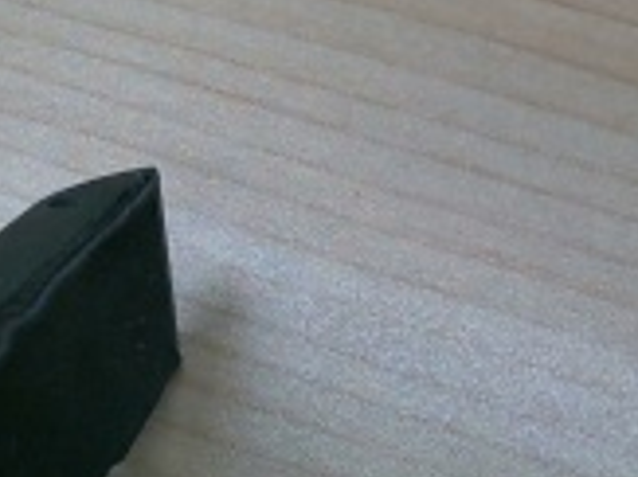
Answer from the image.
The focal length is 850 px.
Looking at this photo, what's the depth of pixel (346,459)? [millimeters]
98

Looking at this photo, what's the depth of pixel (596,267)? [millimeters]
101

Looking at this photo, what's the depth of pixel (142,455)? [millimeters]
102

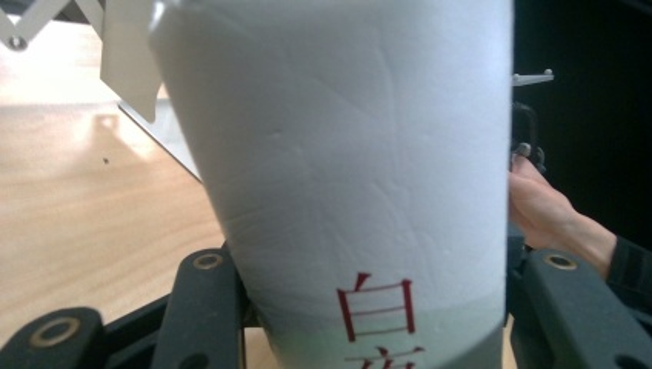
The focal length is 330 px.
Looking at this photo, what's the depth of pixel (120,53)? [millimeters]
271

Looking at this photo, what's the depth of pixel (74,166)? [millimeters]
237

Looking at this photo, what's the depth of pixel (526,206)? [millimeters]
274

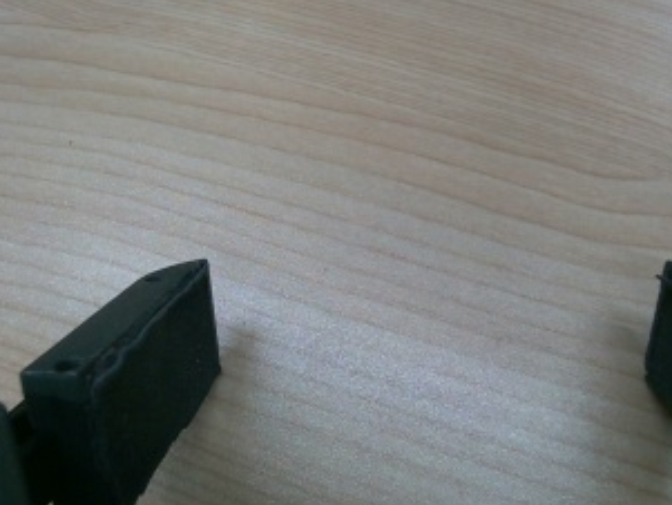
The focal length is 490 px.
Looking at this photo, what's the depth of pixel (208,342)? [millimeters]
88

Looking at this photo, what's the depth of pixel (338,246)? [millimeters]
113

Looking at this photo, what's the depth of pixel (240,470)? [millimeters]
93

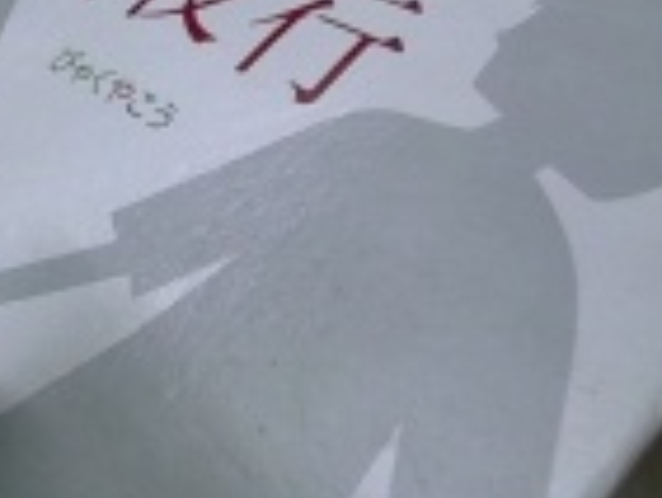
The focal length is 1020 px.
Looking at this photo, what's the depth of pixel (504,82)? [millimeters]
108

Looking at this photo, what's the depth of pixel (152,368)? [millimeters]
88

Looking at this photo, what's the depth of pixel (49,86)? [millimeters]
124

